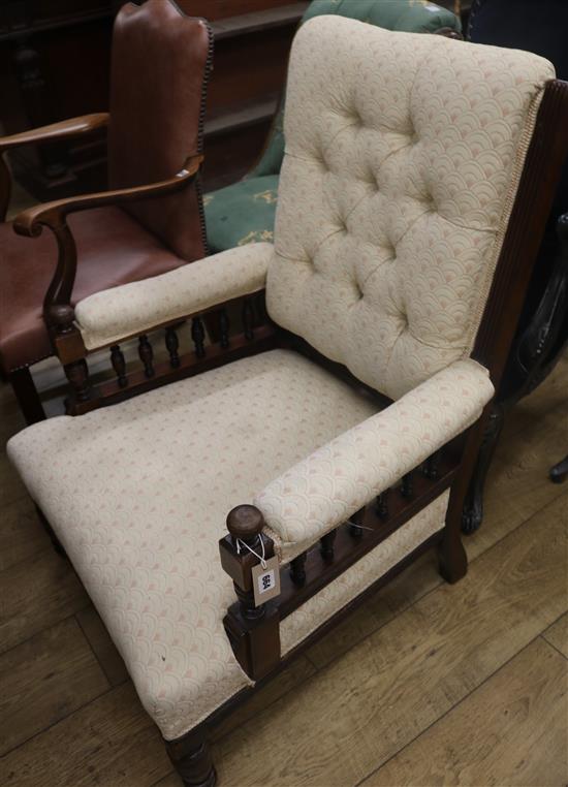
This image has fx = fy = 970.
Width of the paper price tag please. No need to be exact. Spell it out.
Three centimetres.
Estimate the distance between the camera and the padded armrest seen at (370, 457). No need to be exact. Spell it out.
One hundred twenty-seven centimetres.
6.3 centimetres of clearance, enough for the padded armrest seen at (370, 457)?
No.
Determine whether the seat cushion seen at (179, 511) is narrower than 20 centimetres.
No.
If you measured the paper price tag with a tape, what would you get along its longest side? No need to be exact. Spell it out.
Six centimetres.
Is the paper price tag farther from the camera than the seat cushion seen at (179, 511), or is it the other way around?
The seat cushion.
